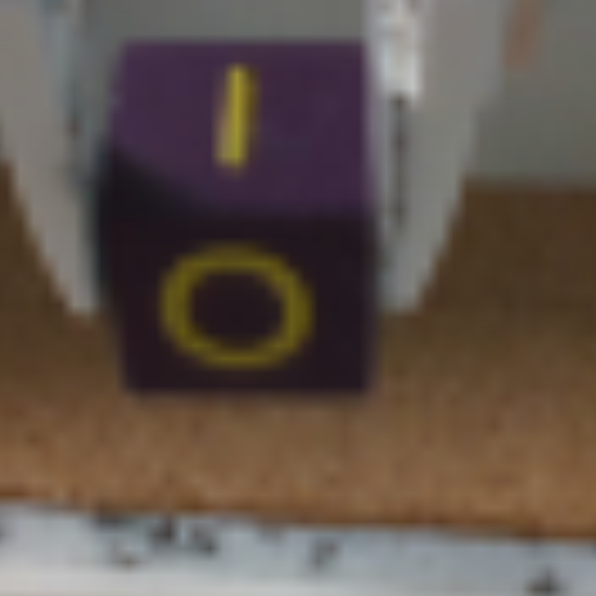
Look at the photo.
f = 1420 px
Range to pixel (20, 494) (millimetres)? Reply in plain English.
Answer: The camera is separated from pixel (20, 494) by 262 millimetres.
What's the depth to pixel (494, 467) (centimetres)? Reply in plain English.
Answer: Measured from the camera, pixel (494, 467) is 27.3 centimetres away.
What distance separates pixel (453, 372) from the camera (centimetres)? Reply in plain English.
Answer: The z-distance from the camera to pixel (453, 372) is 32.5 centimetres.
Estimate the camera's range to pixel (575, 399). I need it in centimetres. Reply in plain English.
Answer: Looking through the camera, pixel (575, 399) is about 31.0 centimetres away.
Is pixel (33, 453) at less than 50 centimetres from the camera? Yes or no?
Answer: Yes
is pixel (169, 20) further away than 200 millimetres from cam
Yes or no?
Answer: Yes
